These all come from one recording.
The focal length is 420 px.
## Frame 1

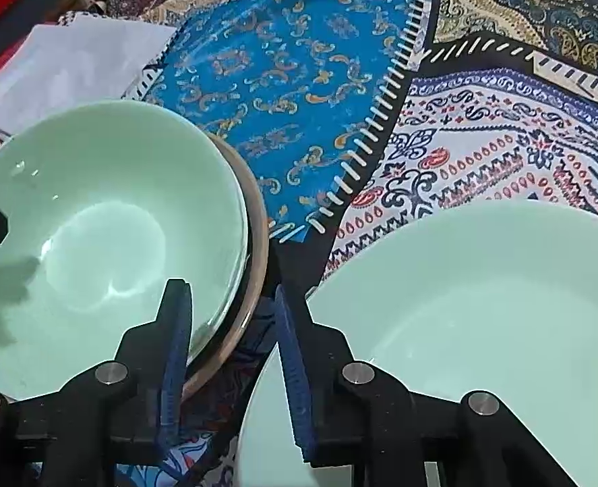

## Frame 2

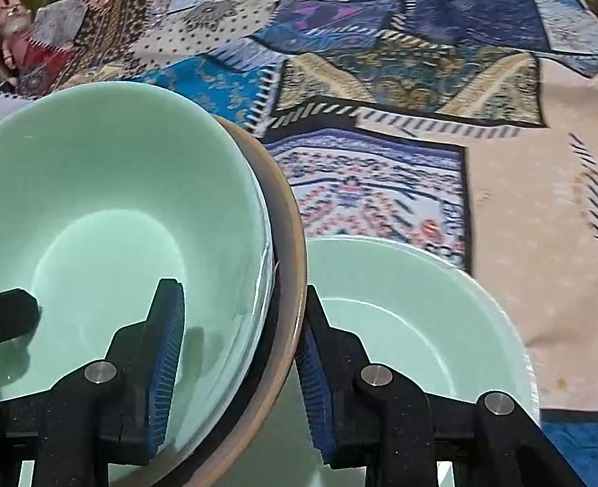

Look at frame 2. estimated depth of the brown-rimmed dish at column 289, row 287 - 10.2 centimeters.
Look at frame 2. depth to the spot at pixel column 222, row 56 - 40.2 centimeters.
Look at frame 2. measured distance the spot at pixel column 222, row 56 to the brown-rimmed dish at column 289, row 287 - 37.1 centimeters.
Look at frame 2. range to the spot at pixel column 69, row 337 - 13.7 centimeters.
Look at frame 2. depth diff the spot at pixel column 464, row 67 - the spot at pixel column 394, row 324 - 10.9 centimeters.
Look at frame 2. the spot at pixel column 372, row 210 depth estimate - 25.5 centimeters.
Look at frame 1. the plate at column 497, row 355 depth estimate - 14.6 centimeters.
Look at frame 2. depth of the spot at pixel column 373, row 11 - 43.9 centimeters.
